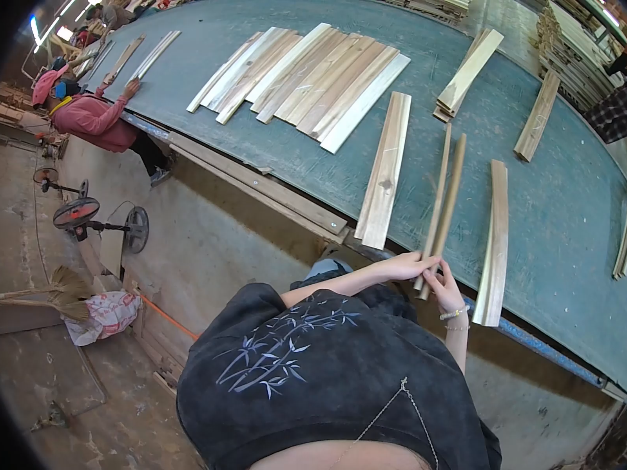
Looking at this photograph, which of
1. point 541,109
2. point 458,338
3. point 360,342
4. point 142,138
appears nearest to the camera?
point 360,342

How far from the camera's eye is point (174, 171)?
1.625m

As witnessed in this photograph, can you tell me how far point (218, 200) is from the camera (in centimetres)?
154.7

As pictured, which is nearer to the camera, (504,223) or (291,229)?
(504,223)

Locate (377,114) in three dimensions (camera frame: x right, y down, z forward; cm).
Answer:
(16.6, -32.7, 57.4)

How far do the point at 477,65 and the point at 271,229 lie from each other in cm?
128.7

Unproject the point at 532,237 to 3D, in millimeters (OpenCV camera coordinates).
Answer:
(601, 6, 458)

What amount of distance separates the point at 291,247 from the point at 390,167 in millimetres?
951

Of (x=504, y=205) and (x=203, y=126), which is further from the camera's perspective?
(x=203, y=126)

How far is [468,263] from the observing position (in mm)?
479

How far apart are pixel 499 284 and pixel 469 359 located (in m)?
1.125

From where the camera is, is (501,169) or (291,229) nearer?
(501,169)

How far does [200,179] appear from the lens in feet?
5.146

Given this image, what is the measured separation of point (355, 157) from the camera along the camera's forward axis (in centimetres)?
58.3

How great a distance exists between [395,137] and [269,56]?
21.18 inches

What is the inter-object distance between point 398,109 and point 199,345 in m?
0.624

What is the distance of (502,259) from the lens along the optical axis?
42.1 centimetres

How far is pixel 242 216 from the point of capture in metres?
1.481

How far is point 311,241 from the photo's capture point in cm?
135.2

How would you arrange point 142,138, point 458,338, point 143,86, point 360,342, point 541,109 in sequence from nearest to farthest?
point 360,342
point 458,338
point 541,109
point 143,86
point 142,138

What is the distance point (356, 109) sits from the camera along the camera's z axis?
1.863ft

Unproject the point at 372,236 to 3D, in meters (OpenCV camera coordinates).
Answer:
(0.119, 0.002, 0.475)

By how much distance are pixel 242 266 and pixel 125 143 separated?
1.059 meters
